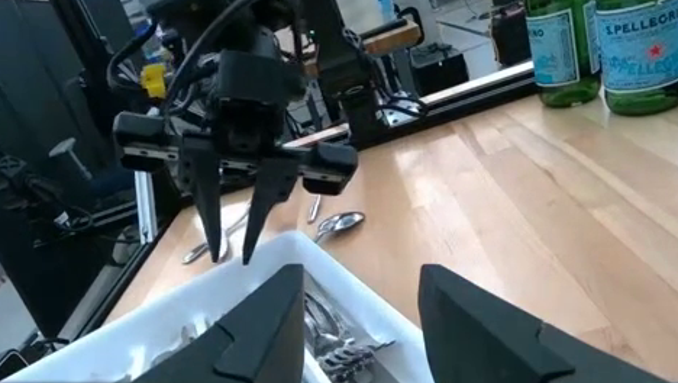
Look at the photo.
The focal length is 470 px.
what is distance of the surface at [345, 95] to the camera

roughly 74.2 centimetres

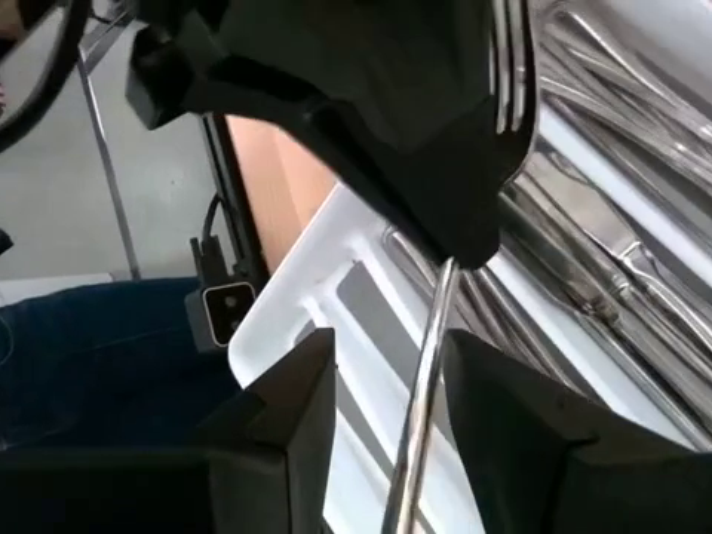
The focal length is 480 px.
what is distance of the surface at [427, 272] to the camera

roughly 27.4 centimetres

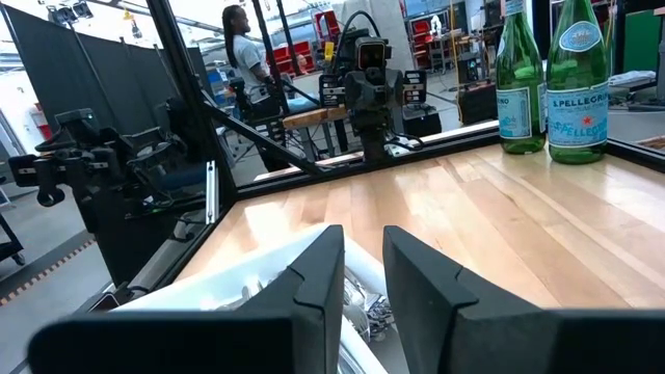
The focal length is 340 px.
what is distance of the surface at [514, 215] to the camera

roughly 44.9 centimetres

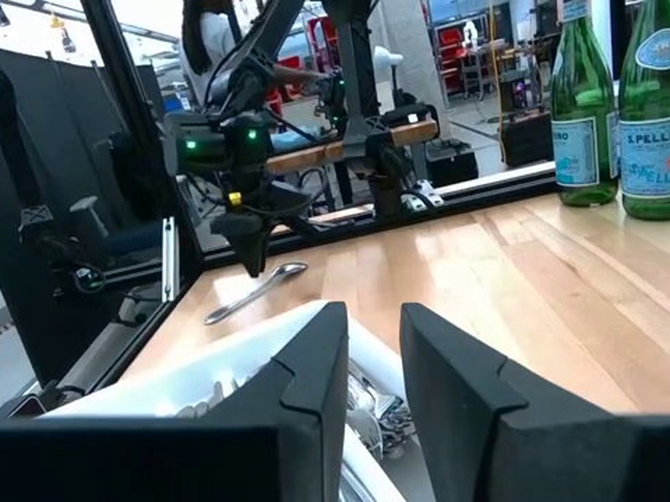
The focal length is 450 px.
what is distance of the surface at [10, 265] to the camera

roughly 195.2 centimetres

